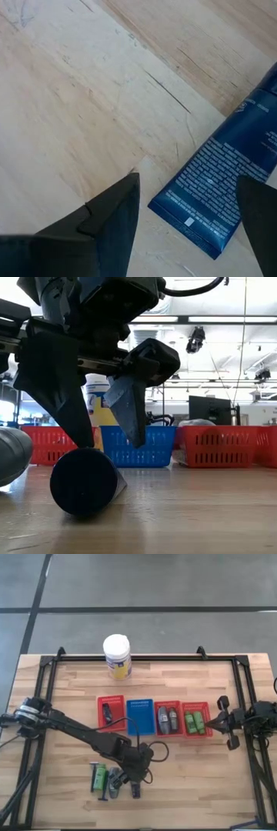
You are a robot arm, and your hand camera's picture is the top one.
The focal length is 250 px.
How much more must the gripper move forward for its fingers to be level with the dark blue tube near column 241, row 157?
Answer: 2.3 cm
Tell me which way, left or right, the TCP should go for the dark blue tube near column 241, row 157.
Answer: right
